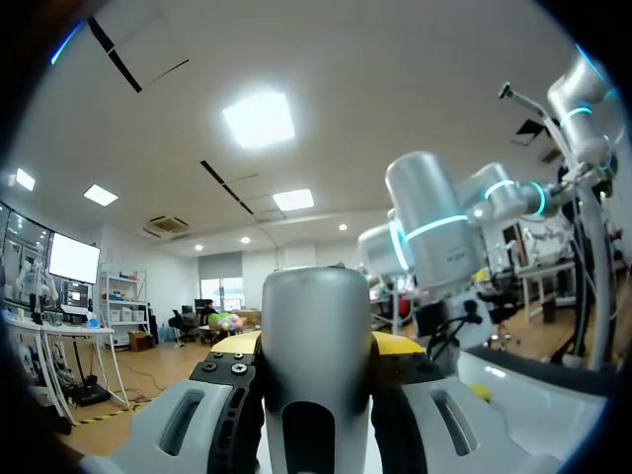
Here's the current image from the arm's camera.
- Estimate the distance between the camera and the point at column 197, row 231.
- around 3.98 metres
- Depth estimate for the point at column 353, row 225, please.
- around 4.78 metres
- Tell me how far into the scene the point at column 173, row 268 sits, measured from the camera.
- around 4.50 metres
